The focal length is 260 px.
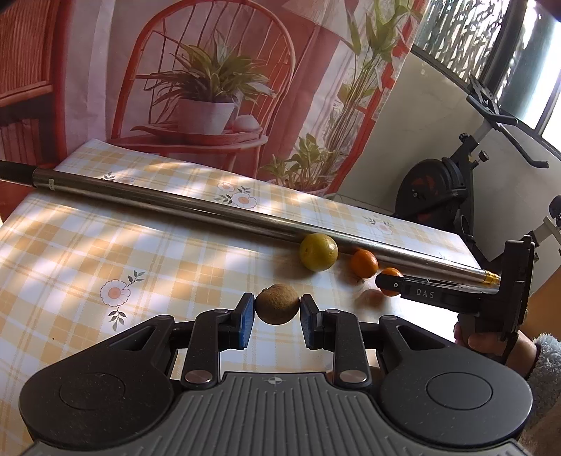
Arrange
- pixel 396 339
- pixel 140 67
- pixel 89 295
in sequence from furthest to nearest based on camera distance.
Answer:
pixel 140 67, pixel 89 295, pixel 396 339

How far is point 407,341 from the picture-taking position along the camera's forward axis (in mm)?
82

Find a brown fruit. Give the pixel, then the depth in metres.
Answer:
[277,304], 0.138 metres

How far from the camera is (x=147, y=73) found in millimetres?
396

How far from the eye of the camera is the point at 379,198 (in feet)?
5.118

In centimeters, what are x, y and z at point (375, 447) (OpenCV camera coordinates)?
(2.0, 4.1, 3.6)

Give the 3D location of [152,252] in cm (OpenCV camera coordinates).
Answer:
(-13.5, 1.6, 26.7)

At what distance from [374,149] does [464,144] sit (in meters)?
0.526

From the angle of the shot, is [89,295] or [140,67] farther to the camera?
[140,67]

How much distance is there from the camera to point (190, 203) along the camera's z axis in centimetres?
30.8

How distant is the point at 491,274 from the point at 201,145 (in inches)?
29.93

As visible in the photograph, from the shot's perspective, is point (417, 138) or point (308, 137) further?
point (417, 138)

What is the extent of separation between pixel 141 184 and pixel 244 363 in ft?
0.934

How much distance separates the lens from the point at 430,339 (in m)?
0.074

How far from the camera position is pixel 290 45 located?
0.515m

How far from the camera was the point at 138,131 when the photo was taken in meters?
0.481

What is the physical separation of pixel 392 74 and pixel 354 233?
0.774 m

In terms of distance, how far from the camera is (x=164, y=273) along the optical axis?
0.833 feet
